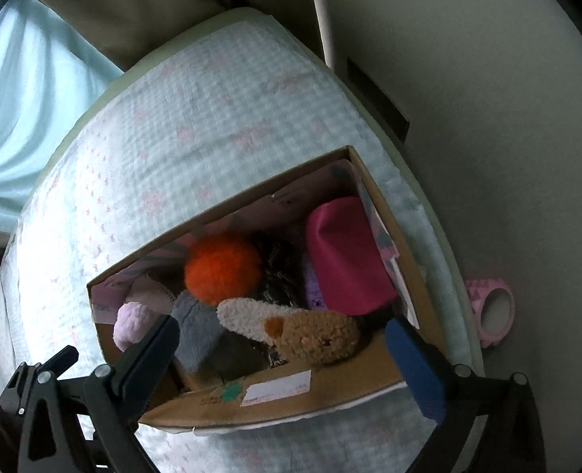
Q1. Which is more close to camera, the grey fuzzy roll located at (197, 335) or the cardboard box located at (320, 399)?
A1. cardboard box

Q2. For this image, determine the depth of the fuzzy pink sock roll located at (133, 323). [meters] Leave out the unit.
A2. 0.195

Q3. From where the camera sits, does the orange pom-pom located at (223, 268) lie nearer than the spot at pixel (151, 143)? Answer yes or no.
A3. yes

